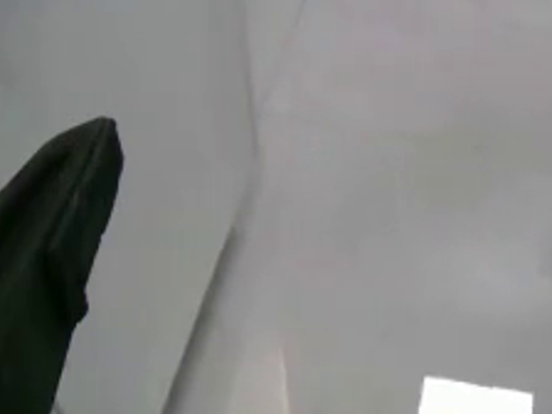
How far away from the viewer does the spot at pixel [16, 50] sit?
A. 69 centimetres
B. 41 centimetres
C. 14 centimetres
D. 24 centimetres
-> B.
For the log: distance between the spot at pixel [131, 395] and the spot at pixel [8, 163]?
A. 57 centimetres
B. 6 centimetres
C. 12 centimetres
D. 26 centimetres
-> D.
Measure how far the spot at pixel [186, 121] and the spot at pixel [16, 50] are from each other.
A. 109 centimetres
B. 52 centimetres
C. 25 centimetres
-> C.
